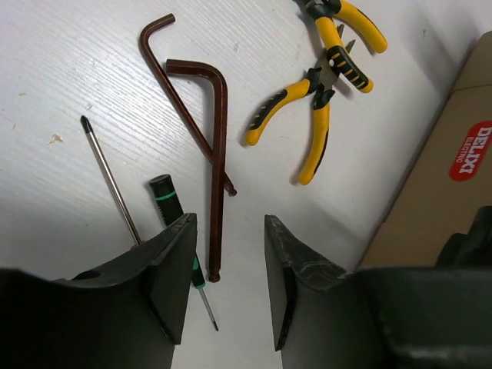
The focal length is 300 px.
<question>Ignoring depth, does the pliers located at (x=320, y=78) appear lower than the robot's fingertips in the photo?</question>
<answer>No.</answer>
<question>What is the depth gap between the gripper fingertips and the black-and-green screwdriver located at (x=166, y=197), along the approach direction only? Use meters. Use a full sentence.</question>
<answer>The black-and-green screwdriver located at (x=166, y=197) lies ahead of the gripper tips, along the gripper axis, by 0.052 meters.</answer>
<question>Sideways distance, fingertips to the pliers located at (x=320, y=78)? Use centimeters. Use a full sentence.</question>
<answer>To line the gripper up with the pliers located at (x=320, y=78), it needs to move 7.9 centimeters right.</answer>
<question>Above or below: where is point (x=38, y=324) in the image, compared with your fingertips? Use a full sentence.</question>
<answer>Point (x=38, y=324) appears below the fingertips in the image.</answer>
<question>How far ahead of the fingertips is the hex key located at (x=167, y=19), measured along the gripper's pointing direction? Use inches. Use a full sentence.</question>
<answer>The along-axis distance from the fingertips to the hex key located at (x=167, y=19) works out to 5.9 inches.</answer>
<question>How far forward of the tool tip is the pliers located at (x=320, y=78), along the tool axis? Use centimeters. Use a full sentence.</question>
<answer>Only counting the approach direction, the pliers located at (x=320, y=78) is forward of the fingertip plane by 17.4 centimeters.</answer>
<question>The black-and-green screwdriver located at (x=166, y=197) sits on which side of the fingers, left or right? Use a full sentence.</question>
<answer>Relative to the end effector, the black-and-green screwdriver located at (x=166, y=197) falls on the left.</answer>
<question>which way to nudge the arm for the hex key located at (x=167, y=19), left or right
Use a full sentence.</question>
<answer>Measured against the claw, the hex key located at (x=167, y=19) lies left.</answer>
